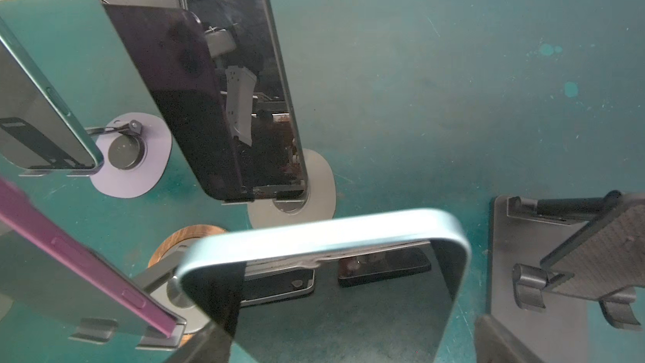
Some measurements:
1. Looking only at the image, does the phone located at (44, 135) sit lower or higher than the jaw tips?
higher
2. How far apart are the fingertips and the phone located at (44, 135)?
approximately 9.8 inches
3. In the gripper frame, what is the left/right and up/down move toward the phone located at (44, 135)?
8.5 inches left and 1.3 inches up
